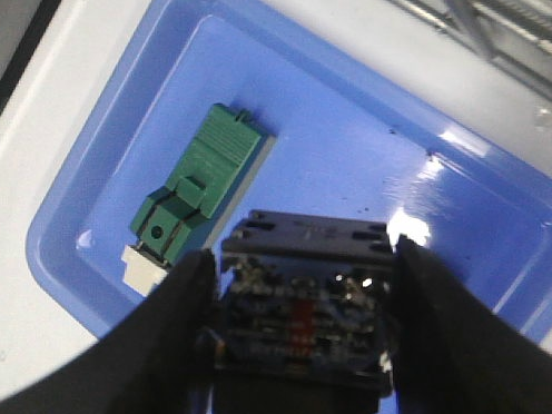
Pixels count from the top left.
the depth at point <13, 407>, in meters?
about 0.07 m
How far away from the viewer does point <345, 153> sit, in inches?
about 14 in
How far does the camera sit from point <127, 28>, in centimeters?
about 42 cm
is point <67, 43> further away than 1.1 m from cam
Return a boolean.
false
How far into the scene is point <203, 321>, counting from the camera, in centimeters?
about 11 cm
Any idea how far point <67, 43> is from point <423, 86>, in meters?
about 0.29 m
